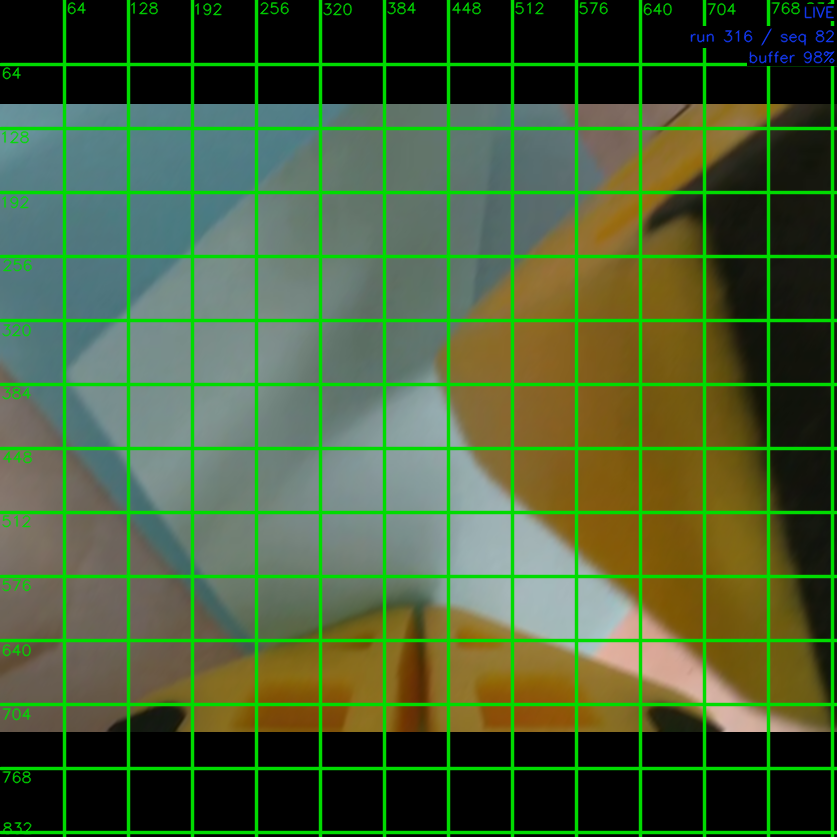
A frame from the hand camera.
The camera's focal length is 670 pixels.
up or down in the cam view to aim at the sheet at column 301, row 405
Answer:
up
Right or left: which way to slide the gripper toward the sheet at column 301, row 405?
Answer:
left
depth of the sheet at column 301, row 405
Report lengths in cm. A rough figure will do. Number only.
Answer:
9
